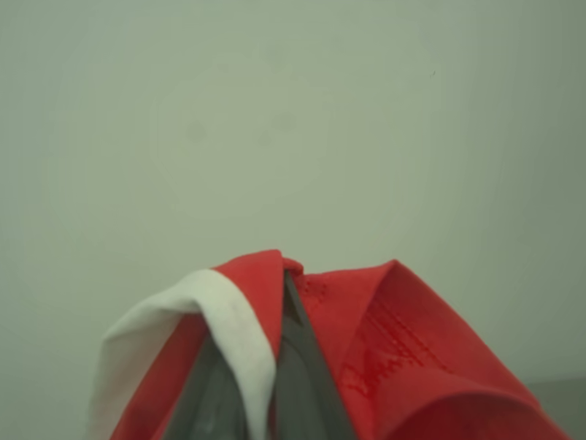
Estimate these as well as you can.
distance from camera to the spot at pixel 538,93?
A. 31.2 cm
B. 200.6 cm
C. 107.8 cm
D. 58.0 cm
D
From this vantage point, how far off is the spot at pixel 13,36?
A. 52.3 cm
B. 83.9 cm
A
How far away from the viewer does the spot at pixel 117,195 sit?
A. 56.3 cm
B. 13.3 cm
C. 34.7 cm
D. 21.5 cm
A
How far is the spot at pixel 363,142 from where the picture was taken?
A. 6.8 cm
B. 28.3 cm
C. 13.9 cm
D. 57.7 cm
D
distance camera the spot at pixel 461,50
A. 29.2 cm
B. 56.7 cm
B
